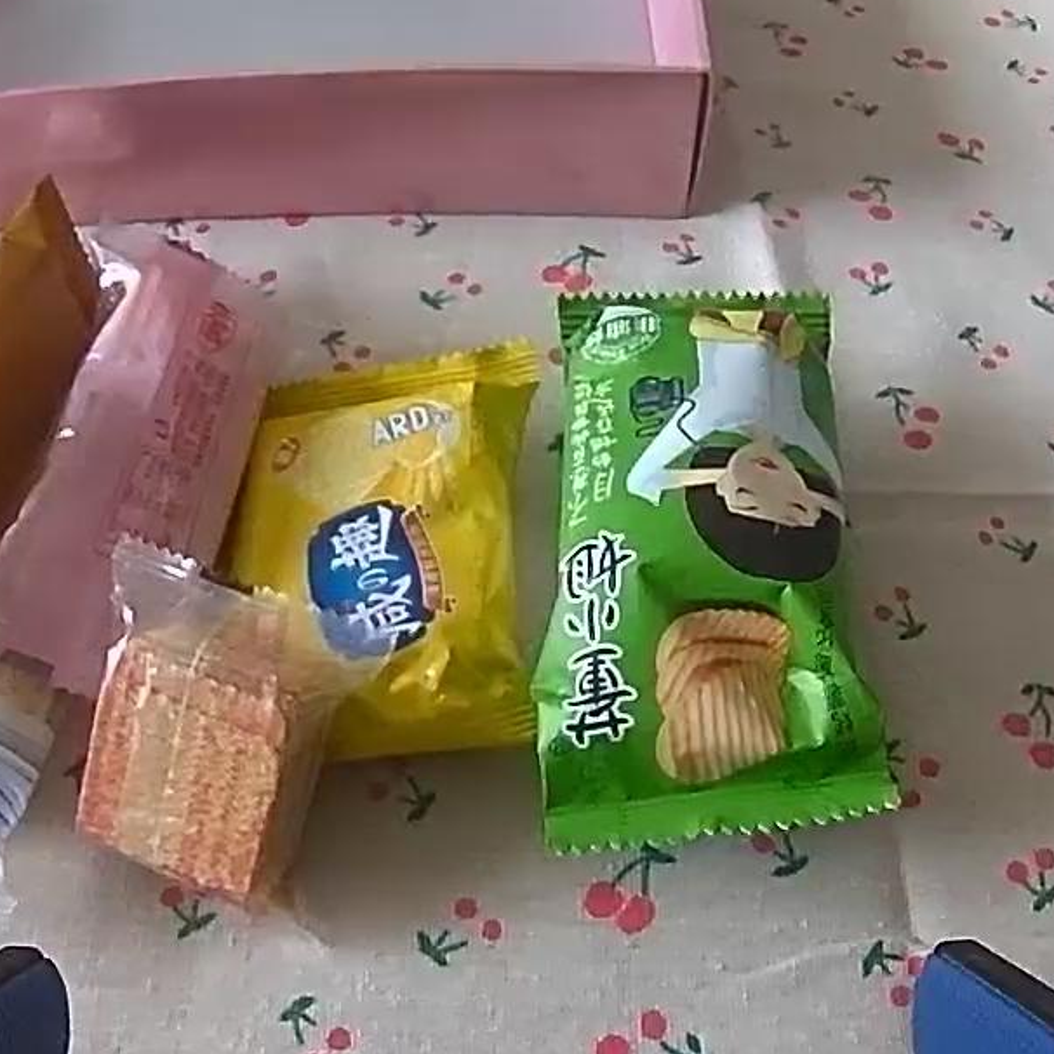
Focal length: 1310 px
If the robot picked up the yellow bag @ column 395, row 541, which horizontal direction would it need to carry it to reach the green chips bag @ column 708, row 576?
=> Right.
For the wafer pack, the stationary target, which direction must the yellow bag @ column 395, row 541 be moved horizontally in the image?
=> Left.
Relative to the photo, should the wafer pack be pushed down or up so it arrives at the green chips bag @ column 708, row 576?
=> Up.
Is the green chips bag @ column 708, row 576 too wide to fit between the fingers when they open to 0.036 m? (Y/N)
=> Y.
